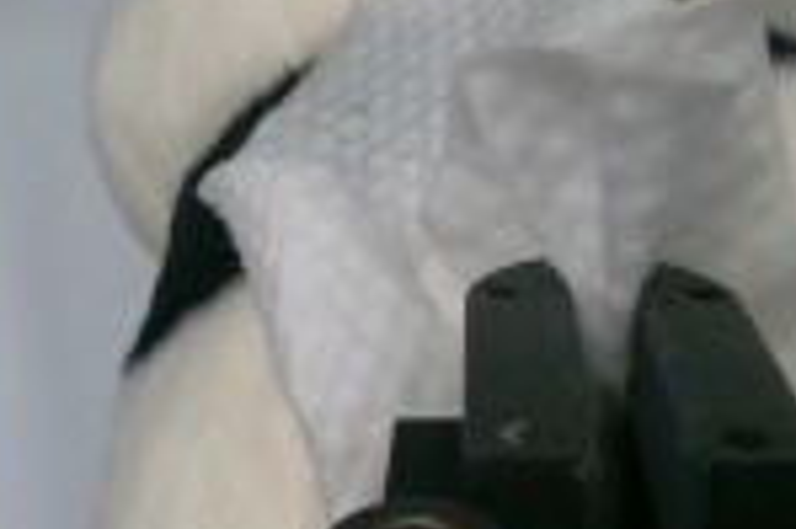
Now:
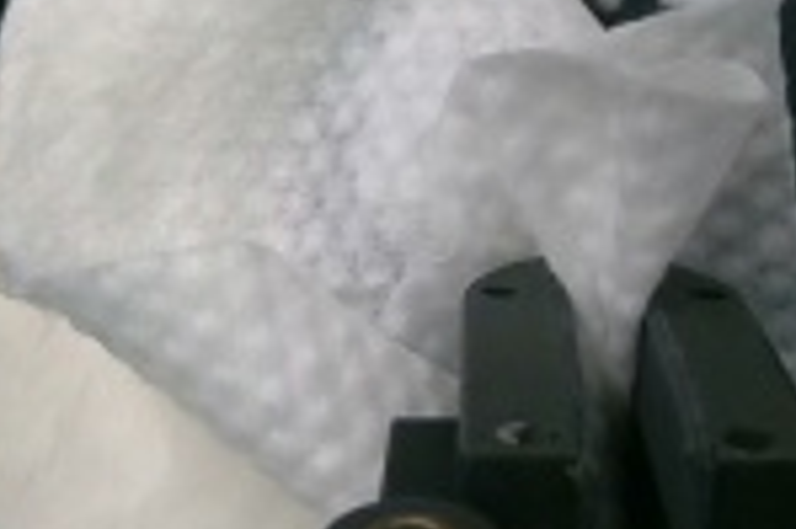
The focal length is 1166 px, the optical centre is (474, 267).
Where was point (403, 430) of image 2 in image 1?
on the gripper
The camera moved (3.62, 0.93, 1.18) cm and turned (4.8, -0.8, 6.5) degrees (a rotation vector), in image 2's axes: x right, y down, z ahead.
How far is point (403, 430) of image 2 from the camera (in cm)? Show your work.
Match in image 1: it moves with the camera, so can't triangulate
Depth by eye ≈ 9.0 cm
